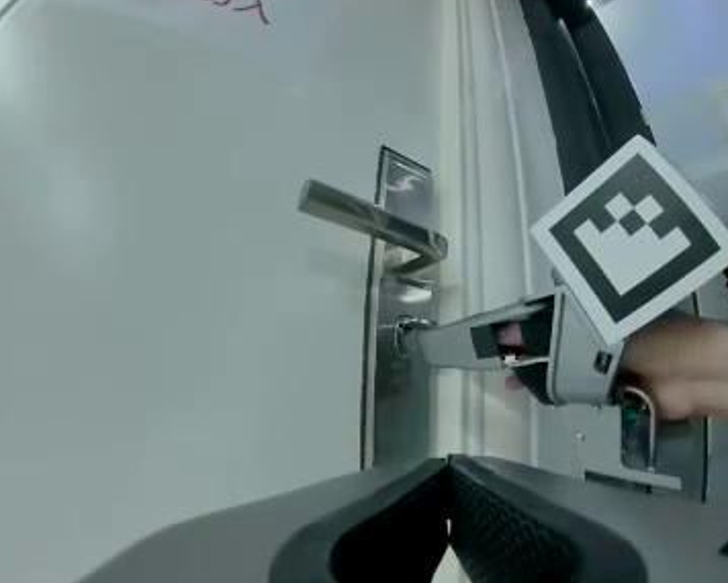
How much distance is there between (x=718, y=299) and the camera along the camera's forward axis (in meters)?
0.285

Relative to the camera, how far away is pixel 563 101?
551 millimetres

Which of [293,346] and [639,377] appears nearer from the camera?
[639,377]

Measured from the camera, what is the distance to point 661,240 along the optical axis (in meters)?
0.081

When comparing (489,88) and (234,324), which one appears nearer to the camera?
(234,324)

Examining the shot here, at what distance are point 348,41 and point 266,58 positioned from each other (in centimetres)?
12.2

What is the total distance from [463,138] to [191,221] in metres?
0.321

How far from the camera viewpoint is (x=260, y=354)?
0.237 meters

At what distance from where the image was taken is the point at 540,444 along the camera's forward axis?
285mm

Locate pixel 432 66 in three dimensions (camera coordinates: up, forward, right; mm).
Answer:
(347, 412, 87)

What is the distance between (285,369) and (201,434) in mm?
78

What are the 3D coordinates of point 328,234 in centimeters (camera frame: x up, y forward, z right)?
(5.1, 28.2, -3.3)

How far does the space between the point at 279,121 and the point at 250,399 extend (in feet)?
0.809

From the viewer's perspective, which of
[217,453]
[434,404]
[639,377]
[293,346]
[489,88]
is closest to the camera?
[639,377]

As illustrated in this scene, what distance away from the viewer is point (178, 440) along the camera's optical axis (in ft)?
0.645

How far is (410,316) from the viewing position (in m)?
0.297

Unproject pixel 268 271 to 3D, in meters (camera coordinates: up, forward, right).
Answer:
(0.017, 0.253, -0.076)

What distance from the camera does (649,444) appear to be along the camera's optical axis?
0.343 ft

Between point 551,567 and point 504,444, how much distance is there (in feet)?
0.850

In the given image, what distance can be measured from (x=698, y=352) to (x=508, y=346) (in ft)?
0.327

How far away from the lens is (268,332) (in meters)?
0.243

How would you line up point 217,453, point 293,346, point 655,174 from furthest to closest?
point 293,346 → point 217,453 → point 655,174

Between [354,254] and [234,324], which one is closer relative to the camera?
[234,324]
